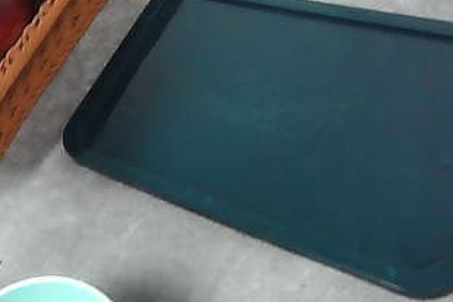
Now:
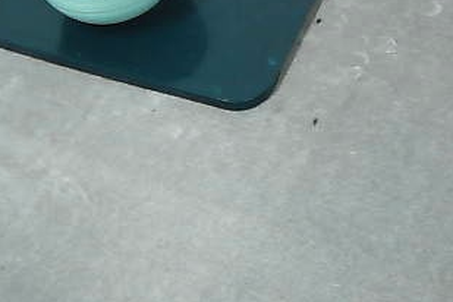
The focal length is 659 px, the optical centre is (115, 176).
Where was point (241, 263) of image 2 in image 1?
out of view
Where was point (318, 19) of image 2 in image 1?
out of view
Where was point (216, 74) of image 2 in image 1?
[387, 242]
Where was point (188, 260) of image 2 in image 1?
out of view
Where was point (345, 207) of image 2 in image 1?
out of view
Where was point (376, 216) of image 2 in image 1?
out of view
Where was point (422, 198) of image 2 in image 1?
out of view
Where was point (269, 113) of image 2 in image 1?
out of view
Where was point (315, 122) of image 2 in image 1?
out of view
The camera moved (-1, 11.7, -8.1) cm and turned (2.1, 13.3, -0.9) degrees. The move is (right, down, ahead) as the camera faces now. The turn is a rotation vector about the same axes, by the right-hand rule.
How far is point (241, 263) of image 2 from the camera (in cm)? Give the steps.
Same point in image 1: out of view, so can't triangulate
Depth by eye ≈ 37.0 cm
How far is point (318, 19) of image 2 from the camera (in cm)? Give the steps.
Same point in image 1: out of view, so can't triangulate
Depth by eye ≈ 45.3 cm
